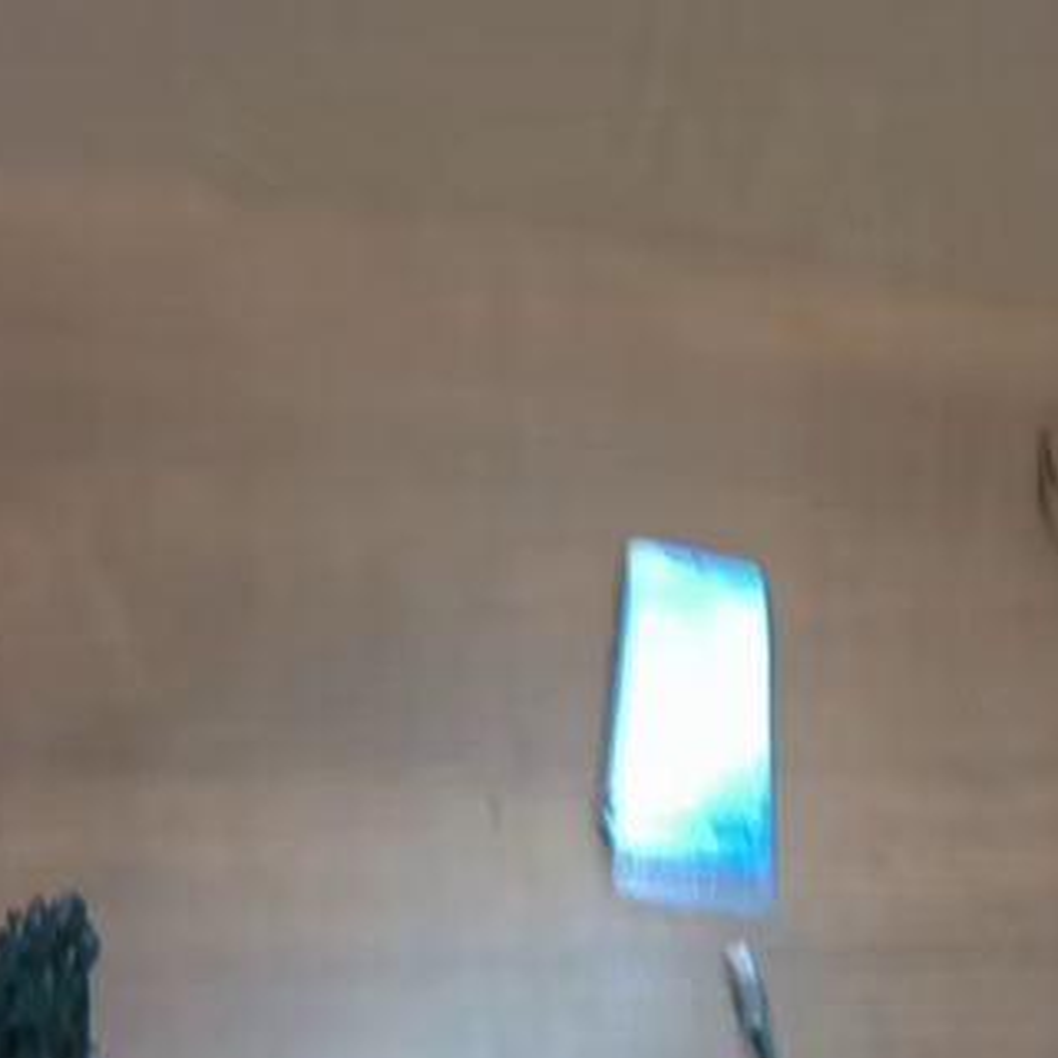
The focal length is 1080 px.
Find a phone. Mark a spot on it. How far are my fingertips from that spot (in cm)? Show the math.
Where the fingertips would meet: pixel (604, 977), depth ≈ 9.5 cm
Phone: pixel (689, 758), depth ≈ 48.9 cm
Ahead = object depth - fingertip depth = 48.9 - 9.5 = 39.4 cm
Right of the fingertips ≈ 3.5 cm
Down from the fingertips ≈ 4.0 cm
Distance = √(ahead² + right² + down²) = √(39.4² + 3.5² + 4.0²) = 39.8 cm
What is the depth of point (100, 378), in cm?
53.8
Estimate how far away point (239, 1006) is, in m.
0.392
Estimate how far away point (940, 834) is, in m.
0.509
